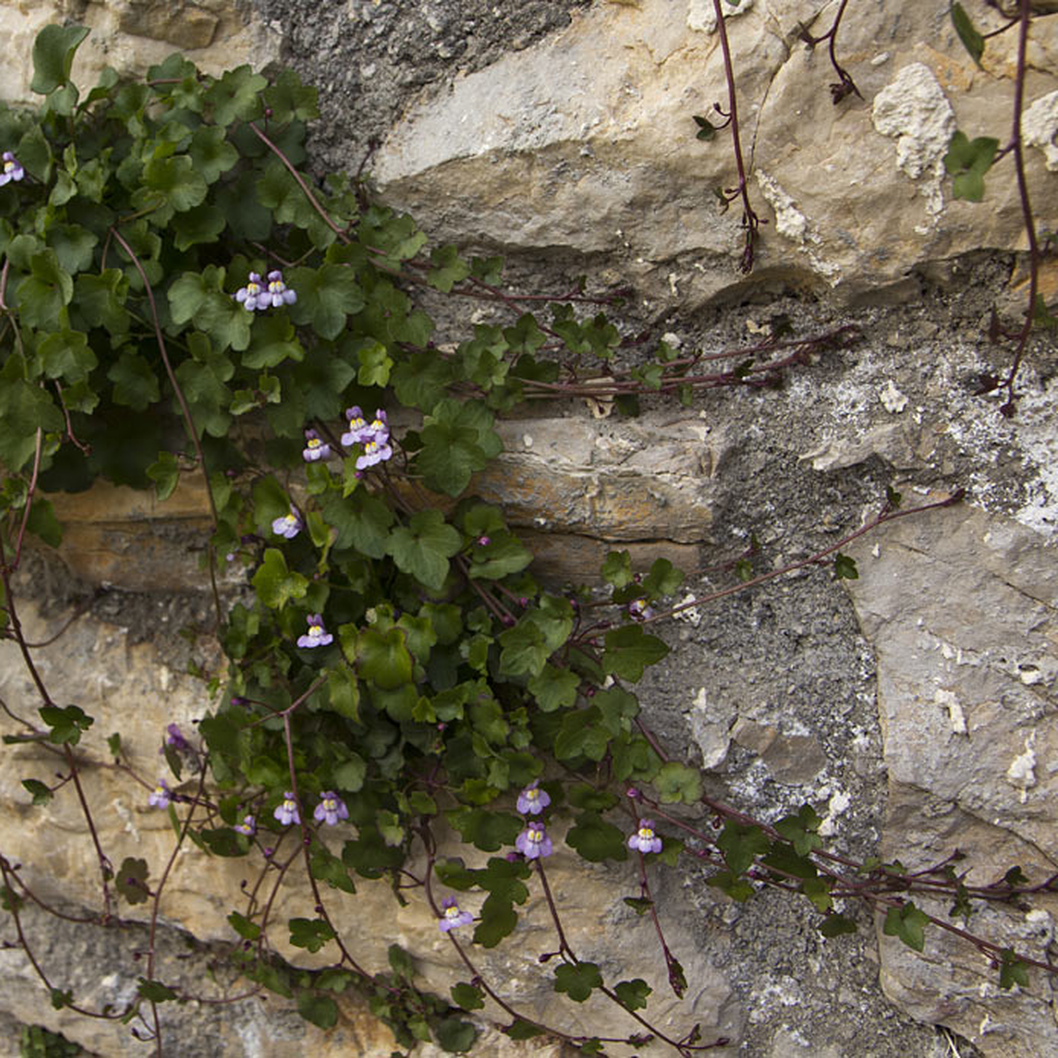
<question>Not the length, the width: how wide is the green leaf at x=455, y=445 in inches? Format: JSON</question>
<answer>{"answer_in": 1.4}</answer>
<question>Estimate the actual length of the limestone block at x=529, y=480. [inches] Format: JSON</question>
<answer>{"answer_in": 10.1}</answer>
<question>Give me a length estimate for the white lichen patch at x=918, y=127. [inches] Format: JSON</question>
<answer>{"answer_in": 2.1}</answer>
